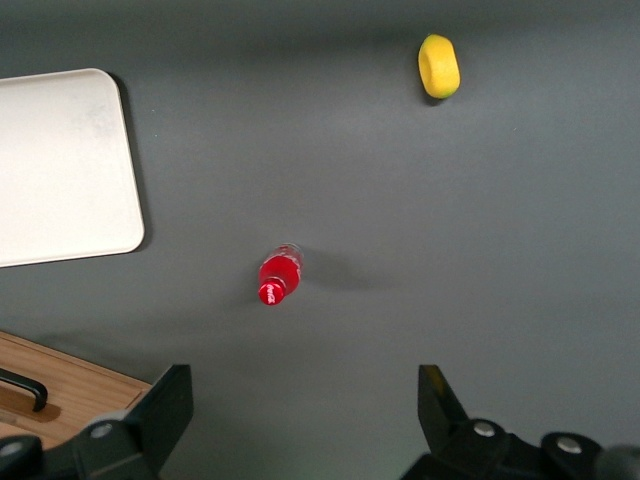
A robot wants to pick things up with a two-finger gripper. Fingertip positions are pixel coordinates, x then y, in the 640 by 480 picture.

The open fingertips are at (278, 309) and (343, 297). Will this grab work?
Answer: No

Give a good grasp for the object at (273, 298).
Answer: [[244, 286], [302, 279]]

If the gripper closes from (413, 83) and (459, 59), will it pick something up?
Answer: Yes

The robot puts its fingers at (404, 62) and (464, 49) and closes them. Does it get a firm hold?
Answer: Yes

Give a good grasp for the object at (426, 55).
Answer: [[427, 99], [450, 38]]

